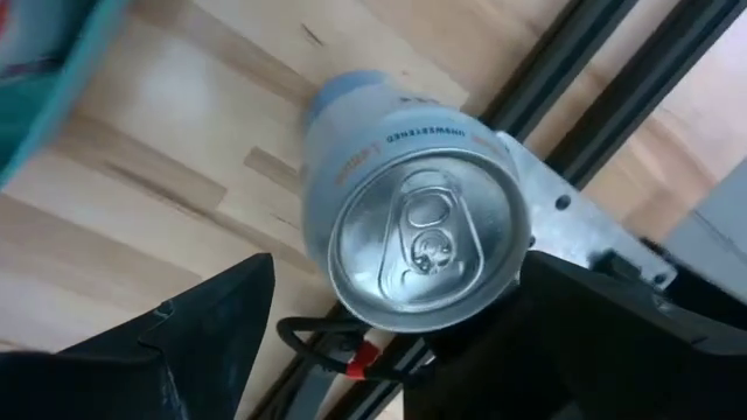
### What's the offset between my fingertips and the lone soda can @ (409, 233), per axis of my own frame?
0.1 cm left, then 1.4 cm up, then 0.3 cm back

